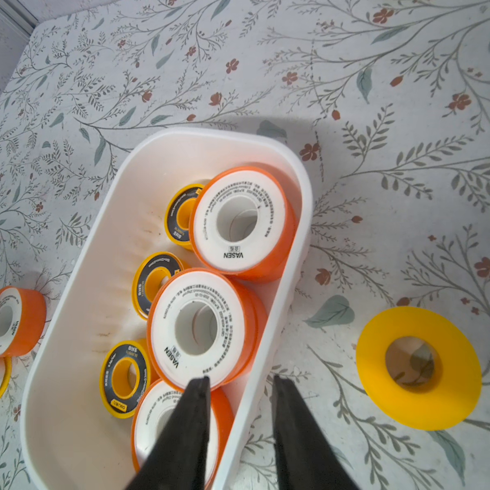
Is the orange spool located at [15, 312] outside the sphere of radius 40 cm centered on the gripper fingertips? Return a boolean.
Answer: false
Direction check: does moving the yellow sealing tape spool located at [435, 405] to the white storage box located at [75, 439] mean going left or right in the image?
Answer: left
To get to the white storage box located at [75, 439], which way along the depth axis does the orange spool located at [15, 312] move, closer to the camera or farther from it?
Answer: closer
To get the yellow sealing tape spool located at [435, 405] over to the orange spool located at [15, 312], would it have to move closer to the camera or farther from the camera?
Answer: farther
Considering only the vertical axis of the image, is the orange spool located at [15, 312] down or up from the white storage box located at [75, 439]?
Answer: up
To avoid the yellow sealing tape spool located at [435, 405], does the gripper need to move down or up in the image?
Answer: up
